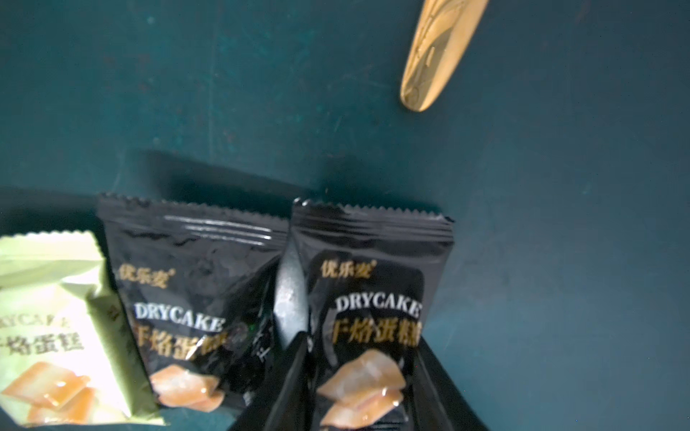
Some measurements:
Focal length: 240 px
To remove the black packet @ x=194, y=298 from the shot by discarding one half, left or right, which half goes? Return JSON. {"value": "left"}
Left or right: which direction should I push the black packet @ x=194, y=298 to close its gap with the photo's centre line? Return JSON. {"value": "right"}
